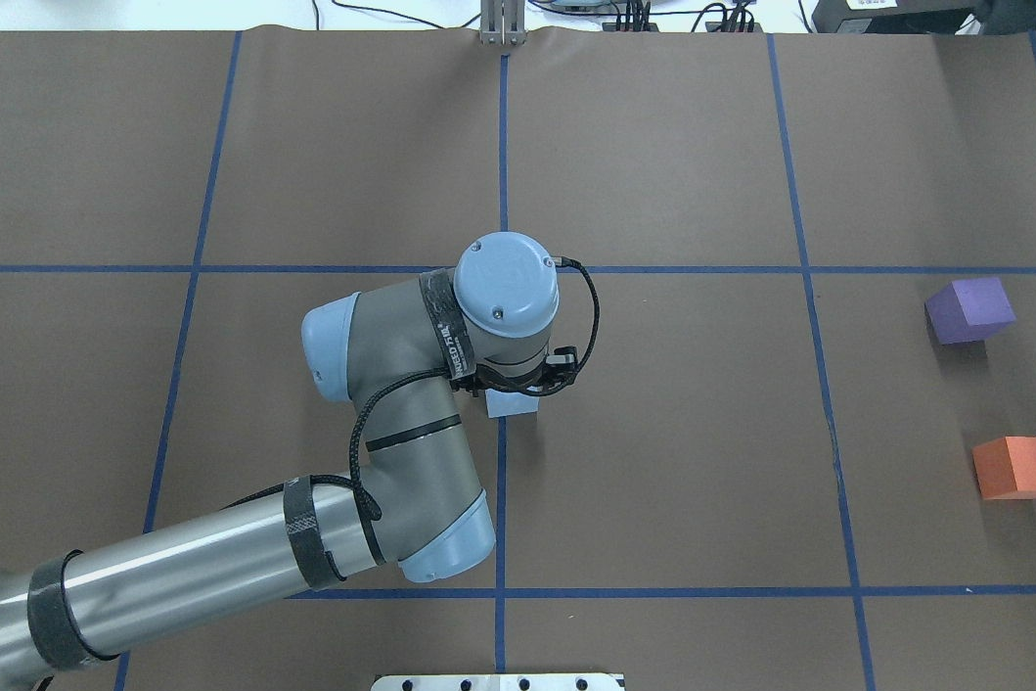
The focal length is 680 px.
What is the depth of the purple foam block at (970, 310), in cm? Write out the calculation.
Physical size: about 7.4 cm
Edge pixels: (965, 281), (974, 340)
Size in the image = sqrt((974 - 965)^2 + (340 - 281)^2) = 60 px
Depth = focal length * physical size / size in the image = 680 * 7.4 / 60 = 83.9 cm
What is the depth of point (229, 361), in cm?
85.3
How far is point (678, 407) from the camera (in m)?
0.83
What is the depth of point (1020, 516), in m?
0.79
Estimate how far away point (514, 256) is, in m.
0.49
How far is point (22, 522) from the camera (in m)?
0.78
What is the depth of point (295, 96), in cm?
99.2
